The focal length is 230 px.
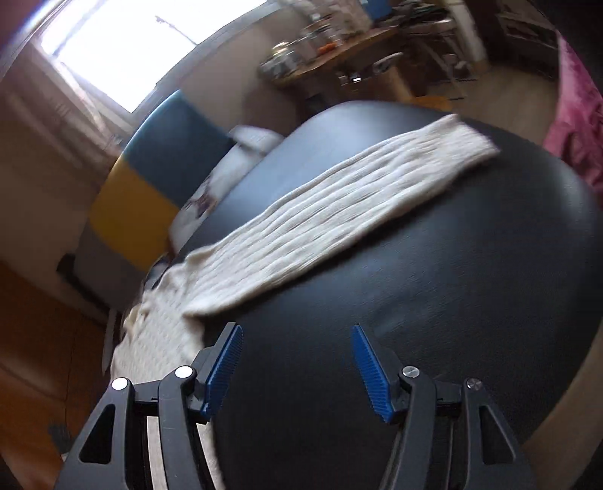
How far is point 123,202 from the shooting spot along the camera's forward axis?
818 mm

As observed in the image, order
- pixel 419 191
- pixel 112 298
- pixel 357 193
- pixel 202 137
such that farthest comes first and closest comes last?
pixel 112 298
pixel 202 137
pixel 357 193
pixel 419 191

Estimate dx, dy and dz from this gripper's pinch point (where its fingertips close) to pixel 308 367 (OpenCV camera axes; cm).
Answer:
(0.8, 4.6, 4.1)

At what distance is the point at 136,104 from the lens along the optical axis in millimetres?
816

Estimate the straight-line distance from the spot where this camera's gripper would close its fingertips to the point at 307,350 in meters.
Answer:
0.061

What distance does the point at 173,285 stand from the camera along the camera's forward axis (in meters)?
0.400

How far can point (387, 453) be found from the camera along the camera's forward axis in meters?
0.100

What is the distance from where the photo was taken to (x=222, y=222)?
42.2 centimetres

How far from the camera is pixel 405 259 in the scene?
6.47 inches

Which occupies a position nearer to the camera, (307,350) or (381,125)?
(307,350)

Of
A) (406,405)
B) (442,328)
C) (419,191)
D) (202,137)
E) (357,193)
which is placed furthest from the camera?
(202,137)

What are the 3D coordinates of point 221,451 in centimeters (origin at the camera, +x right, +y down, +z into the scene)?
(-7.7, 19.1, 16.8)

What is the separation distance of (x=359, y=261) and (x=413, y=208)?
0.069 metres

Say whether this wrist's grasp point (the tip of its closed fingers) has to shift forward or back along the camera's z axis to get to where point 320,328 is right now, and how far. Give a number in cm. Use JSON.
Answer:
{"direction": "forward", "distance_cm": 5.4}

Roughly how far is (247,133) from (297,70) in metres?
0.468

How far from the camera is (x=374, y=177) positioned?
0.717ft

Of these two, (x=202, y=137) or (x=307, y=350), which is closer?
(x=307, y=350)

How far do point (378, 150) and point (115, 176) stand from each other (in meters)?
1.099

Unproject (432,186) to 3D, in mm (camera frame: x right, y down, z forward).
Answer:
(121, -68, 172)

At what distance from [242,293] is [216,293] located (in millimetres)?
53

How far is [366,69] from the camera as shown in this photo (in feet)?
2.374

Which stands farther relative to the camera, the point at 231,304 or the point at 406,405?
the point at 231,304

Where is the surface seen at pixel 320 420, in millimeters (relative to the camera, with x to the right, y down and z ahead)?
(17, 114, 140)

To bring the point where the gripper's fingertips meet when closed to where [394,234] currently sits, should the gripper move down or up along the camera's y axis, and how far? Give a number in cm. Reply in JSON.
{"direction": "up", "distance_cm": 6.1}

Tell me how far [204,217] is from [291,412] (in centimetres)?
73.6

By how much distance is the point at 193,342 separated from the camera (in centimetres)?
26.8

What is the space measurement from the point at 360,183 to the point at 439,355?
7.12 inches
